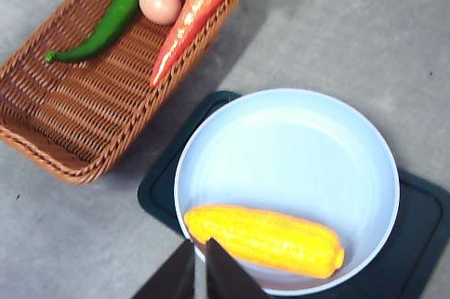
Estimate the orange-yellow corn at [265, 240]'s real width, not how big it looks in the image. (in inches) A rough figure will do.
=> 2 inches.
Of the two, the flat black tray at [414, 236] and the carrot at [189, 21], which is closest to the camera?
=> The flat black tray.
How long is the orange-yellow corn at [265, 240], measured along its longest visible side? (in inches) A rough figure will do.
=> 5 inches.
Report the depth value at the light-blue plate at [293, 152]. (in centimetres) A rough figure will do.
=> 42 centimetres.
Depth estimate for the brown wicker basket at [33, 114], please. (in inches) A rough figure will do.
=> 20 inches.
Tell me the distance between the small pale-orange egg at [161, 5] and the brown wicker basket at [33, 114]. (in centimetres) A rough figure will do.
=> 20 centimetres.
